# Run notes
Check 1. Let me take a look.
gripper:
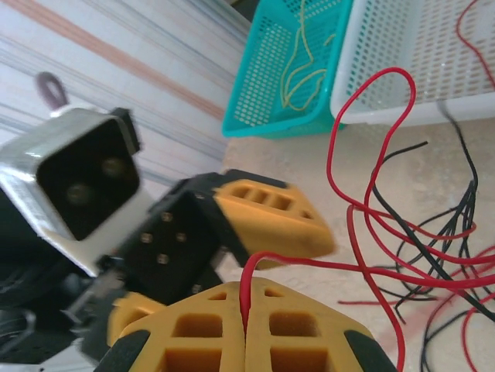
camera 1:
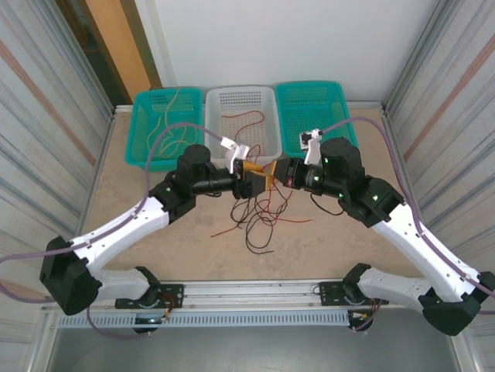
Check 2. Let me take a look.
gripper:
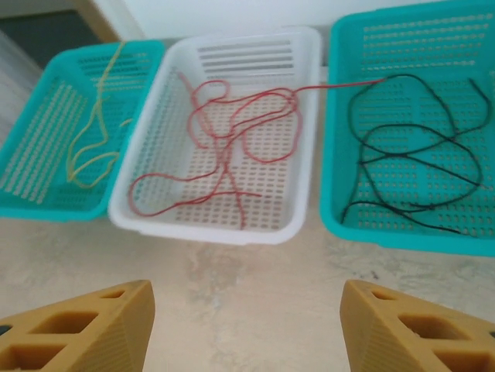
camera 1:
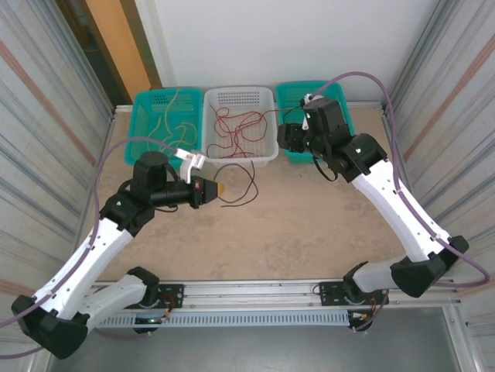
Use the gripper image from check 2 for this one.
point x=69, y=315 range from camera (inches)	2.9
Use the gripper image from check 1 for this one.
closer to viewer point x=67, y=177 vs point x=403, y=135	point x=67, y=177
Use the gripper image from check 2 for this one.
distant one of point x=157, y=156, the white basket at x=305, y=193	point x=157, y=156
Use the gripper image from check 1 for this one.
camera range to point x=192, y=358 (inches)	2.4
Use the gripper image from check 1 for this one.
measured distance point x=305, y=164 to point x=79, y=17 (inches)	22.1
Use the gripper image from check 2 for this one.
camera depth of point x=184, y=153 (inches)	21.2
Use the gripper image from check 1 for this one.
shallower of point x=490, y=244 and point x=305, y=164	point x=490, y=244
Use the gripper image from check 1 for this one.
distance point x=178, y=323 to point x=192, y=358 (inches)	0.4
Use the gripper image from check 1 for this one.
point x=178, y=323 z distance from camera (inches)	2.7
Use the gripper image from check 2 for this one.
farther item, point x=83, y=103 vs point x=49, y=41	point x=49, y=41
